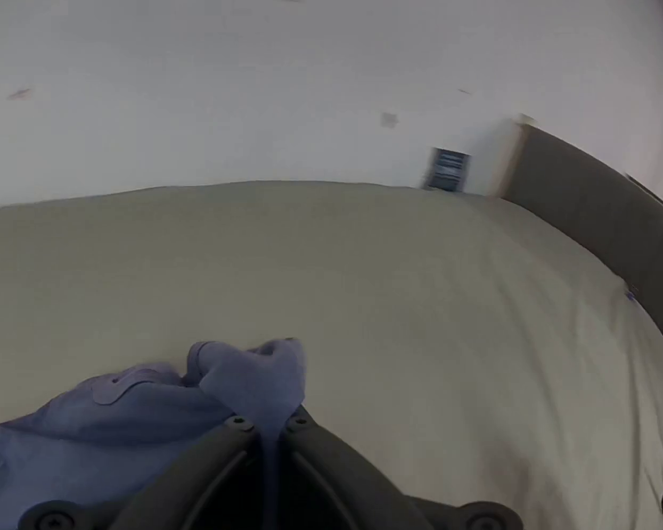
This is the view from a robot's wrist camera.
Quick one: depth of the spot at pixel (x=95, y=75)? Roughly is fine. Roughly 0.43 m from the viewpoint.
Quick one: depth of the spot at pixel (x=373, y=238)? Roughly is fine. Roughly 0.55 m from the viewpoint.
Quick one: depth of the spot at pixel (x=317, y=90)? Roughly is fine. Roughly 0.69 m from the viewpoint.
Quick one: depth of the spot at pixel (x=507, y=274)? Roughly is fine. Roughly 0.54 m from the viewpoint.
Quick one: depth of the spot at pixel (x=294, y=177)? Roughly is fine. Roughly 0.79 m from the viewpoint.
